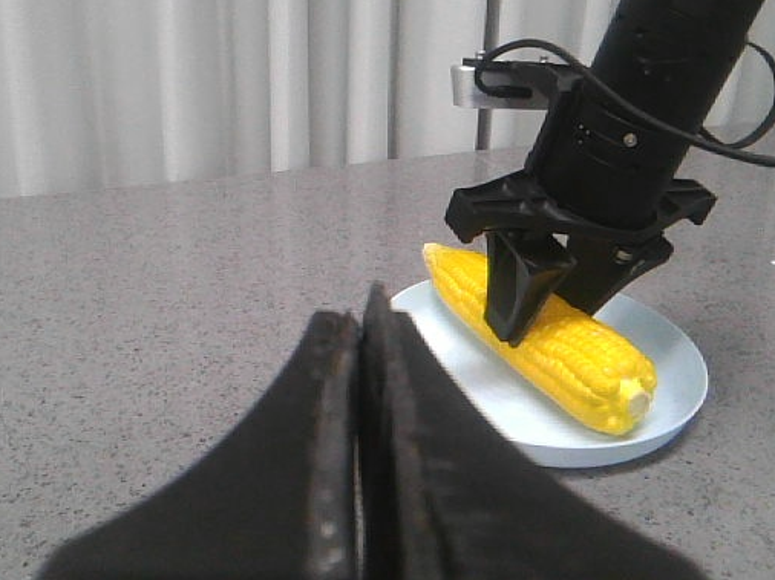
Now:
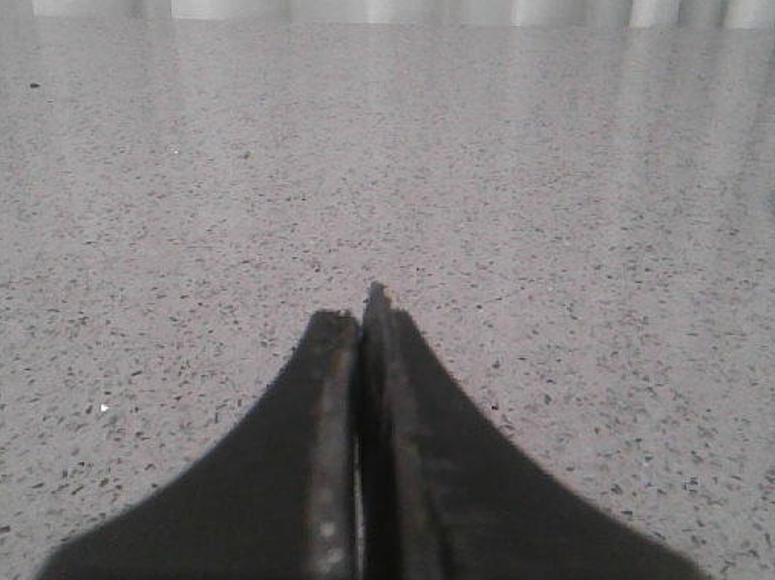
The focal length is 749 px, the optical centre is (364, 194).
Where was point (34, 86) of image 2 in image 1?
out of view
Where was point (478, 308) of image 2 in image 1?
hidden
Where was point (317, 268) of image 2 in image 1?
out of view
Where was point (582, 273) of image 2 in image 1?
hidden
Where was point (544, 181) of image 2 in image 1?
[192, 375]
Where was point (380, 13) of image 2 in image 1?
[34, 186]
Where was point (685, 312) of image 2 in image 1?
hidden
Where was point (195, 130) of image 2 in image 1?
out of view
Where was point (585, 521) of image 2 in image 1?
on the gripper
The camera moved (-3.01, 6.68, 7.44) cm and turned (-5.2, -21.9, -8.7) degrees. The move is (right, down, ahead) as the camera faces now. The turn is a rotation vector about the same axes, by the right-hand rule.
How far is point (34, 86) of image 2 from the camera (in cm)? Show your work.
Match in image 1: out of view, so can't triangulate
Estimated depth ≈ 51.0 cm
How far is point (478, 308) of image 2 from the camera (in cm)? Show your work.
Match in image 1: hidden, so can't triangulate
Estimated depth ≈ 27.1 cm
